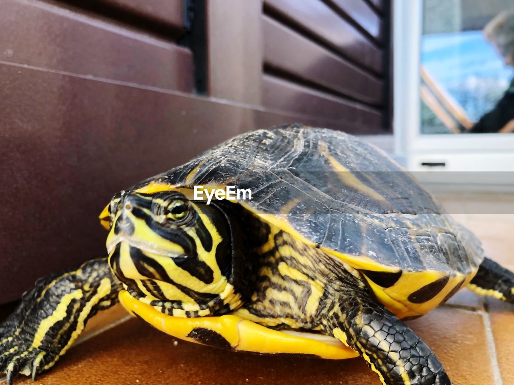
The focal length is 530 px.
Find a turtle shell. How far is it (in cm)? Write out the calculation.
Pixel: (345, 209)
Edge pixels: (214, 148), (476, 271)
Size in the image = √((476 - 214)² + (271 - 148)²) = 289 px
Actual size ≈ 13.5 cm
Depth = focal length · actual size / size in the image = 530 · 13.5 / 289 = 24.8 cm
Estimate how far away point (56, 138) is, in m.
0.295
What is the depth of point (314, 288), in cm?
24.5
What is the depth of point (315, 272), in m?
0.247
